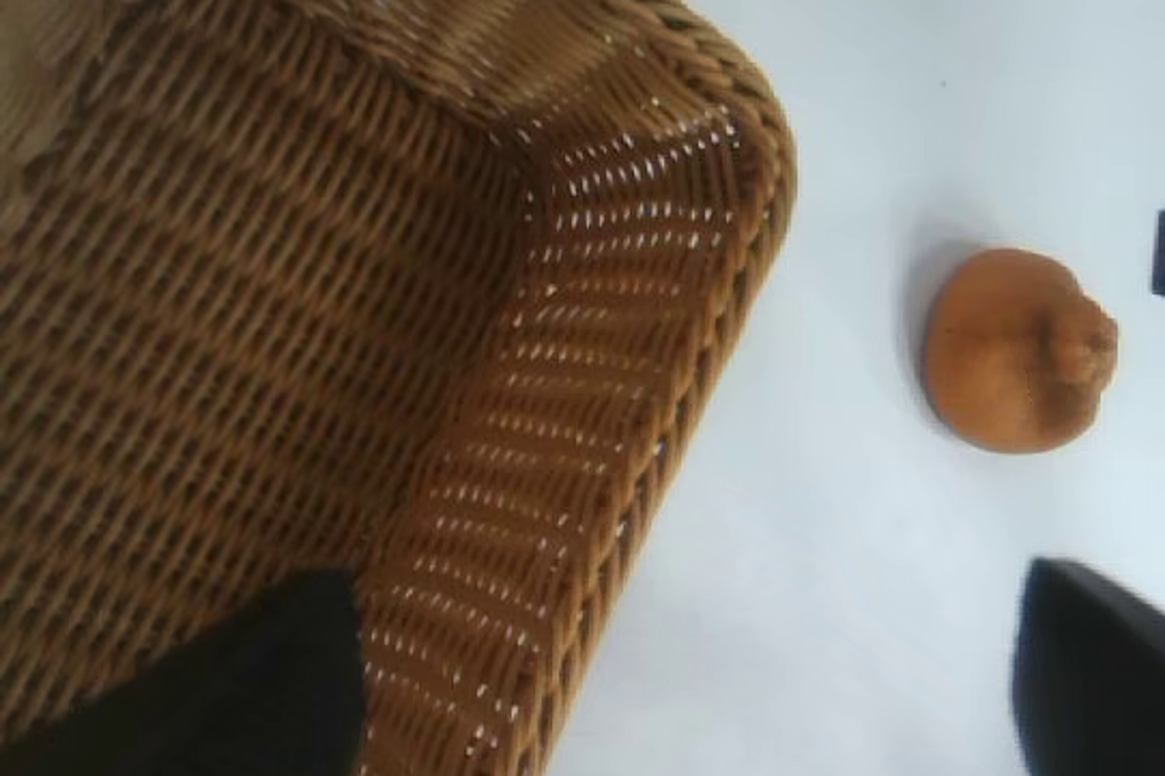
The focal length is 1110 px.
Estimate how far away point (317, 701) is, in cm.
11.0
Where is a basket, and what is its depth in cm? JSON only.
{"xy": [645, 353], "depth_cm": 29.9}
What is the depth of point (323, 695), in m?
0.11
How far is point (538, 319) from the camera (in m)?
0.34
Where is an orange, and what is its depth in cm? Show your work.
Location: (1015, 349)
Endpoints: (977, 446), (1055, 260)
Size in pixels = √((1055 - 977)² + (446 - 260)²) = 202 px
Real size ≈ 8.3 cm
Depth = focal length × real size / size in pixels = 1110 × 8.3 / 202 = 45.6 cm
